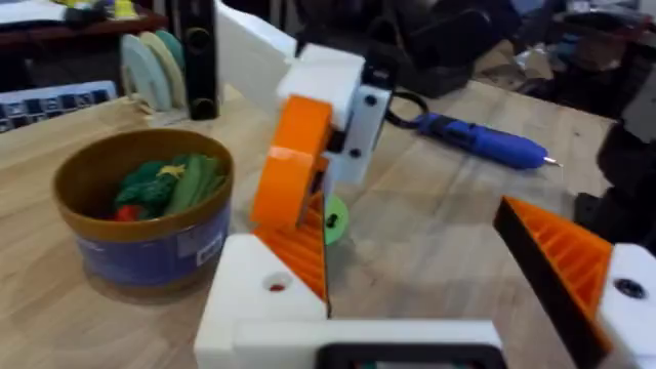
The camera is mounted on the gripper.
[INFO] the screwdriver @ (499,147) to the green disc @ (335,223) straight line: 31.8cm.
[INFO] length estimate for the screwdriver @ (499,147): 24.4cm.
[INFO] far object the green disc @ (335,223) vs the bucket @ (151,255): The green disc.
